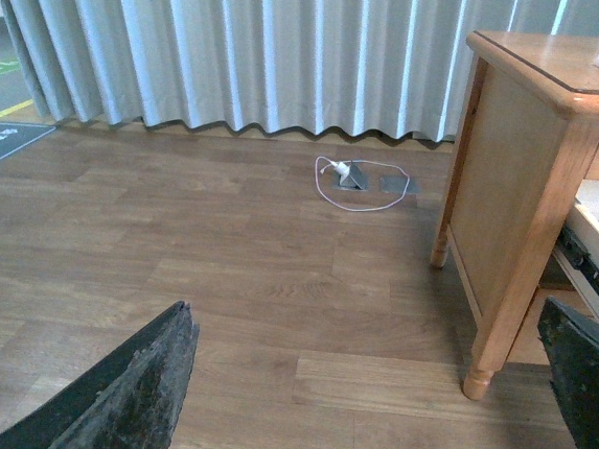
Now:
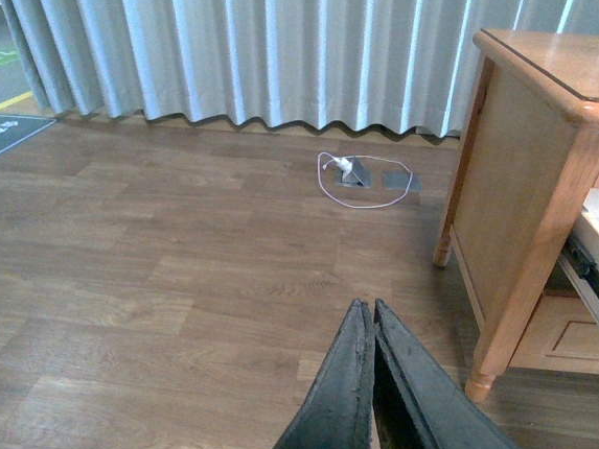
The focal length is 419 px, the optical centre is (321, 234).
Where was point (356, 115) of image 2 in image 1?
[353, 120]
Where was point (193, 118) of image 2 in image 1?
[192, 124]
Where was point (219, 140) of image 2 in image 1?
[217, 146]
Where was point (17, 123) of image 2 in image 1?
[16, 131]
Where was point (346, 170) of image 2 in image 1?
[343, 174]
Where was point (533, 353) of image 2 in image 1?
[531, 348]
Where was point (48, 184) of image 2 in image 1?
[47, 189]
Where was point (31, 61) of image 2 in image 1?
[31, 69]
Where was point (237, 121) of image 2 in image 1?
[236, 127]
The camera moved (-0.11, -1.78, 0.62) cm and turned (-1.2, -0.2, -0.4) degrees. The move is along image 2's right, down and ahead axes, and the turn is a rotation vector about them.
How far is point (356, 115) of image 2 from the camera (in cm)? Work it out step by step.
In image 1: (353, 120)
Lens distortion: small
Without the rotation = (353, 120) rotated by (1.2, 0.2, 0.4) degrees = (355, 111)
Disparity in y = 111 − 115 = -4 px, too small to triangulate
Depth ≈ 159.6 cm
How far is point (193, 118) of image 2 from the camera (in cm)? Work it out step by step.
In image 1: (192, 124)
Lens distortion: small
Without the rotation = (192, 124) rotated by (1.2, 0.2, 0.4) degrees = (194, 114)
Disparity in y = 114 − 118 = -4 px, too small to triangulate
Depth ≈ 164.9 cm
